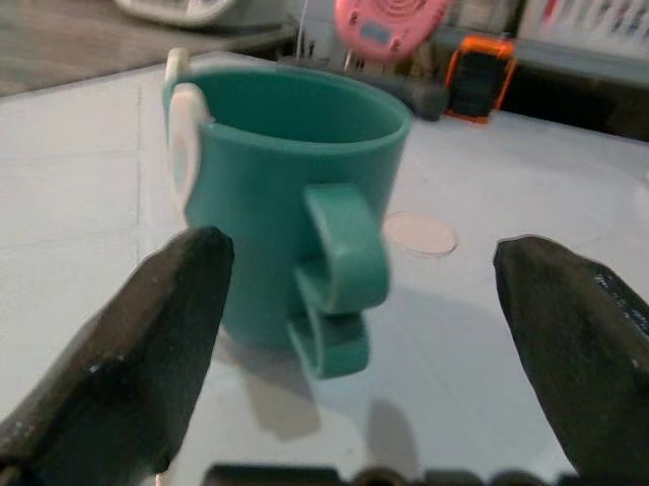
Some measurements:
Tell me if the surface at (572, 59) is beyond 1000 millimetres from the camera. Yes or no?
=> no
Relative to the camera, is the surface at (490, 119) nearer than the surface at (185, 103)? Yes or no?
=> no
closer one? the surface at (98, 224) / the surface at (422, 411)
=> The surface at (422, 411) is closer to the camera.
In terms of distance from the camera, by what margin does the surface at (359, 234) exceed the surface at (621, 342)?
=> My estimate is 38 millimetres.
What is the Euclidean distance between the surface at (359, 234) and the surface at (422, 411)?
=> roughly 88 millimetres
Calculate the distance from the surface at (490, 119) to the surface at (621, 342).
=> Around 475 millimetres.
